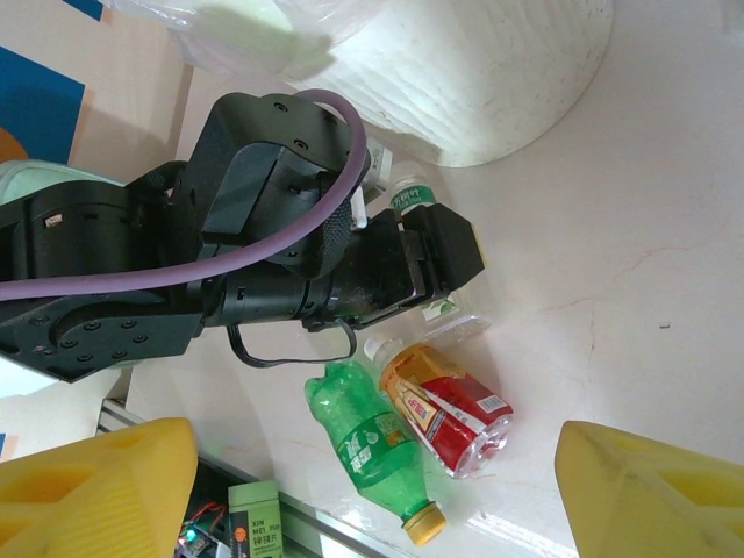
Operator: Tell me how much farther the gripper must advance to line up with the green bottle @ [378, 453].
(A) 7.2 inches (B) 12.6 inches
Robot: A
